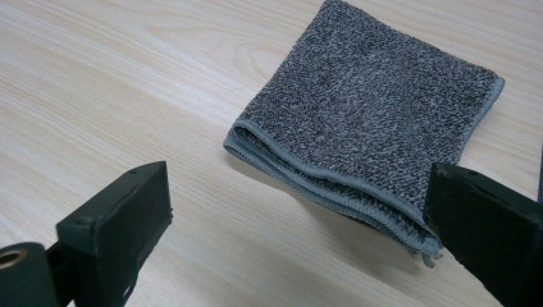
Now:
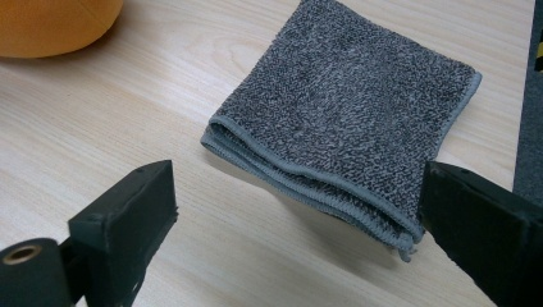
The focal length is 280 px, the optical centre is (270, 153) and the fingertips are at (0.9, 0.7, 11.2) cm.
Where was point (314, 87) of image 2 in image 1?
[334, 92]
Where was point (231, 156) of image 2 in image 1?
[253, 160]
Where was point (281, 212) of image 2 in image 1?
[302, 216]
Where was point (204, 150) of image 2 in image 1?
[226, 153]
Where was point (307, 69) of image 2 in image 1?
[328, 74]
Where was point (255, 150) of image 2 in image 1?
[278, 154]
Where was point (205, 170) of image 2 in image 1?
[227, 173]
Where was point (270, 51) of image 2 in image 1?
[291, 57]
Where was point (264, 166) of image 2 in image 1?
[286, 170]
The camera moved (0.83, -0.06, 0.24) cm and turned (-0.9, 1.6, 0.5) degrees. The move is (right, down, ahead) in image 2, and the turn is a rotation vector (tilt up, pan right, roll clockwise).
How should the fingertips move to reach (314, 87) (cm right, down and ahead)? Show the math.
Same point in image 1: (334, 92)
Lens distortion: small, but the shift is too small to rely on once the turn is undone
Estimated depth ≈ 18.3 cm
Right of the camera = (x − centre x) × depth ÷ focal length = (314 − 270) × 18.3 ÷ 280 = 2.9 cm
Down from the camera = (y − centre y) × depth ÷ focal length = (87 − 153) × 18.3 ÷ 280 = -4.3 cm
From the fingertips = (right, down, depth) − fingertips = (2.9, -4.3, 18.3) − (0.9, 0.7, 11.2) = (2.0, -5.0, 7.1) cm
Would the fingertips close on that exact spot? no
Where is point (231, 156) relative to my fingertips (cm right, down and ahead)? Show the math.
Same point in image 1: (253, 160)
Lens distortion: small
Corrected for the turn = (253, 160) rotated by (0.9, -1.6, -0.5) degrees = (245, 156)
Shift in x = 245 − 231 = 14 px
Pixels from centre = 245 − 270 = -25 px
Depth = (focal length × move right − pixels from centre × move ahead) ÷ shift = (280 × 0.83 − (-25) × 0.24) ÷ 14 = (232.4 − (-6)) ÷ 14 = 238.4 ÷ 14 = 17.0 cm
Right of the camera = (x − centre x) × depth ÷ focal length = (231 − 270) × 17.0 ÷ 280 = -2.4 cm
Down from the camera = (y − centre y) × depth ÷ focal length = (156 − 153) × 17.0 ÷ 280 = 0.2 cm
From the fingertips = (right, down, depth) − fingertips = (-2.4, 0.2, 17.0) − (0.9, 0.7, 11.2) = (-3.3, -0.5, 5.8) cm
Would the fingertips close on that exact spot? no
